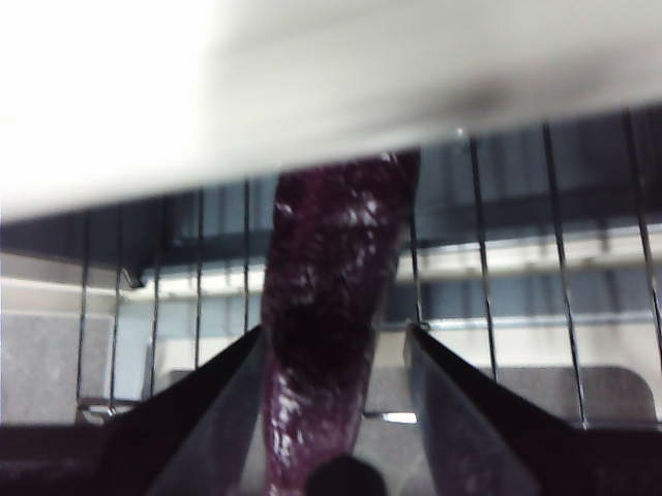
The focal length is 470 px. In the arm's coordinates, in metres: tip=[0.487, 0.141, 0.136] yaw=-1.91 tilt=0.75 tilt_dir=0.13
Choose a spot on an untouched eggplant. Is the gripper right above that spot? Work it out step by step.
Untouched eggplant: pixel (341, 214)
Going straight down, the gripper lands at: (338, 336)
Error right in the image ≈ 0.009 m
Error up in the image ≈ 0.030 m
Image right, in the arm's axes = (cos(yaw), sin(yaw)) = (cos(-1.91), sin(-1.91)) = (-0.333, -0.943)
Image up, in the arm's axes = (-sin(yaw), cos(yaw)) = (0.943, -0.333)
Move = error right × image right + error up × image up = 0.009 × (-0.333, -0.943) + 0.030 × (0.943, -0.333) = (0.025, -0.018) m
Target = tip + move = (0.487, 0.141) + (0.025, -0.018) = (0.512, 0.123) m
Distance to move = √(0.025² + (-0.018)²) = 0.031 m
Lined up (within 0.02 m)? 0.031 ≥ 0.02, so no
